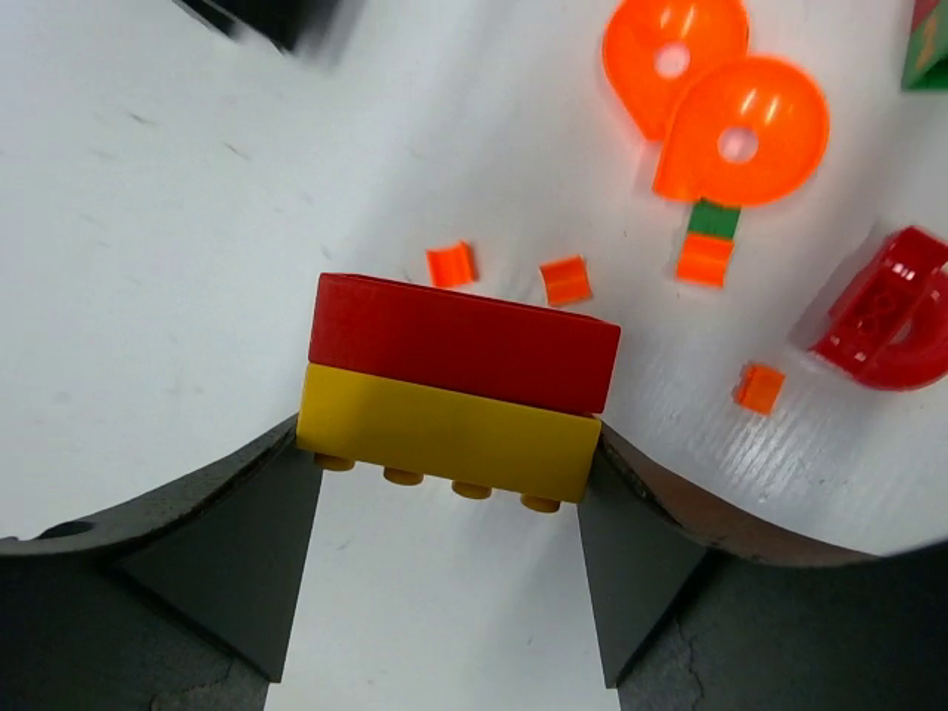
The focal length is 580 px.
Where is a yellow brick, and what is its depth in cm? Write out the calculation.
Position in the image: (366, 418)
Edge pixels: (302, 406), (589, 462)
Span in the image = √((589 − 302)² + (462 − 406)²) = 292 px
Physical span ≈ 6.2 cm
Distance from the camera = focal length × physical span / span in the image = 580 × 6.2 / 292 = 12.3 cm
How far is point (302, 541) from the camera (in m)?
0.129
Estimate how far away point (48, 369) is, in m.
0.294
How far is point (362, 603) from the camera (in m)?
0.251
